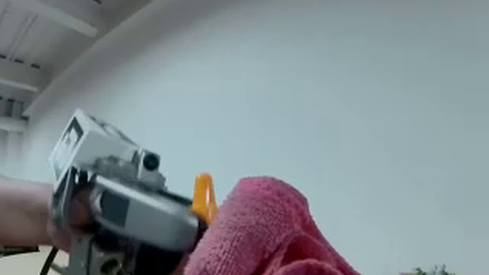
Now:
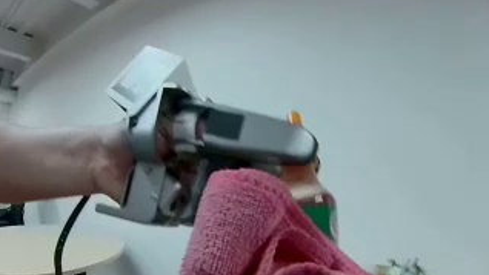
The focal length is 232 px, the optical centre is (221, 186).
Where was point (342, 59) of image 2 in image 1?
[342, 60]
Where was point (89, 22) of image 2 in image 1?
[91, 49]
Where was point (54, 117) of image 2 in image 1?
hidden
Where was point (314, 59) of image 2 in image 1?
[314, 63]
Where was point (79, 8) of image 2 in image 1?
[80, 36]
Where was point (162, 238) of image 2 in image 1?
hidden
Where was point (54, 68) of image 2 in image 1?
[61, 97]
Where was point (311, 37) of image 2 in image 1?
[308, 42]
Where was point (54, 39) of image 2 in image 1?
[59, 68]
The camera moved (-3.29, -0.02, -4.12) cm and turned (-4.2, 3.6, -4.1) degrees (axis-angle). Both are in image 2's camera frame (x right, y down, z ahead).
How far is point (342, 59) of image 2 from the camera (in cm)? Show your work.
In image 1: (342, 60)
Lens distortion: too large to triangulate
Depth: about 90.7 cm
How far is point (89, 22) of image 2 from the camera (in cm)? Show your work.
In image 1: (91, 49)
Lens distortion: too large to triangulate
Depth: about 186.0 cm
